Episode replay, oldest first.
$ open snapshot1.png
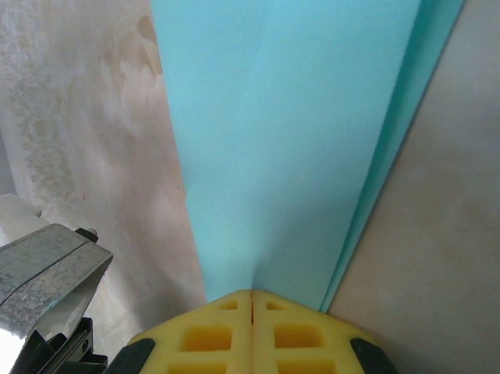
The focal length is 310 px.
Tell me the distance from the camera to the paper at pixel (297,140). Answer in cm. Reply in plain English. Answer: Around 6.9 centimetres.
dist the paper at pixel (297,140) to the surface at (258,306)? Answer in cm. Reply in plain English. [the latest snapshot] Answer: Approximately 4.3 centimetres.
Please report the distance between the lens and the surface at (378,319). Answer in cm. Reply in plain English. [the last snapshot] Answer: The depth is 6.4 centimetres.
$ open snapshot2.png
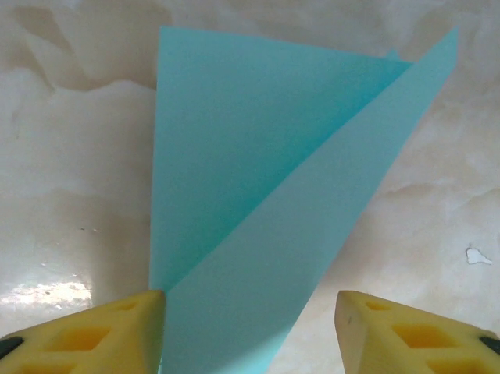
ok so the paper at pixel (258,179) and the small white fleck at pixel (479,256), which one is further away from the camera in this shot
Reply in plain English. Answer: The small white fleck is further.
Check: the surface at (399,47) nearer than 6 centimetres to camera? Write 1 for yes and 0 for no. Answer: 0
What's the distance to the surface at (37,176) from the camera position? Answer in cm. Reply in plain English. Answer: About 8.6 centimetres from the camera.
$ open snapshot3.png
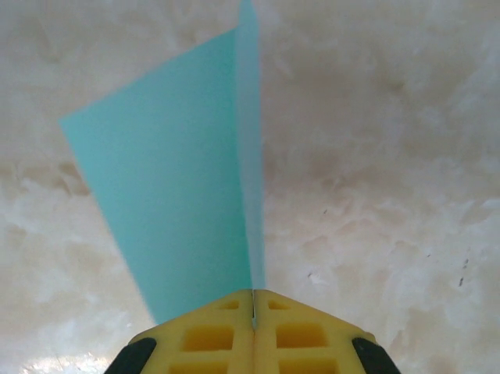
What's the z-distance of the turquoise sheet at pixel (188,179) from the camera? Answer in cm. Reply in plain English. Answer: 20.3 centimetres.
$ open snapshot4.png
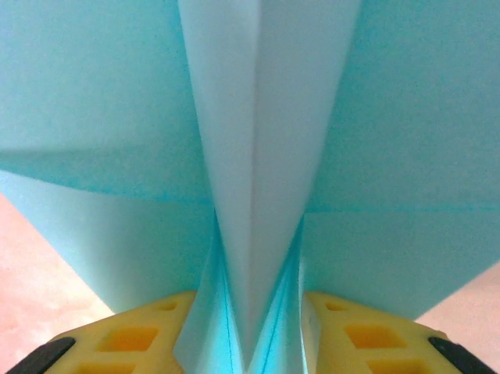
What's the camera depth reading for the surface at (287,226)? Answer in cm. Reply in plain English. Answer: The depth is 8.1 centimetres.
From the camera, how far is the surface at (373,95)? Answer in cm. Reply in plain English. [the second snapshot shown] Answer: About 9.6 centimetres from the camera.
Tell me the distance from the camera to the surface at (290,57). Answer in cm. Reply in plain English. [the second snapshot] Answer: It's roughly 9.3 centimetres from the lens.
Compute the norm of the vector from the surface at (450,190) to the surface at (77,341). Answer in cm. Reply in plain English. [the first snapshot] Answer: About 16.4 centimetres apart.
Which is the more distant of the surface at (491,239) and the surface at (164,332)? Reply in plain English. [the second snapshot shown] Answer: The surface at (491,239) is further.
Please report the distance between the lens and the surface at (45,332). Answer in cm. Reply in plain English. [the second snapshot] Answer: I'd estimate 6.6 centimetres.
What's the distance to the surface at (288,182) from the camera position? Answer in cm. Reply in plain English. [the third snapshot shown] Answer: Maybe 21.1 centimetres.
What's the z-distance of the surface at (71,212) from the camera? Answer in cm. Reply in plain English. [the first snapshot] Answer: The depth is 24.8 centimetres.
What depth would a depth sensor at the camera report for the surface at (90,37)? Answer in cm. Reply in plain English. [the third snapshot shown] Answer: About 19.5 centimetres.
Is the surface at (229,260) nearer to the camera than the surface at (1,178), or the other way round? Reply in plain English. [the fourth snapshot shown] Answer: That's the surface at (1,178).
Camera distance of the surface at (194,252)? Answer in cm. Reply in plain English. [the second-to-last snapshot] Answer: 20.1 centimetres, roughly.
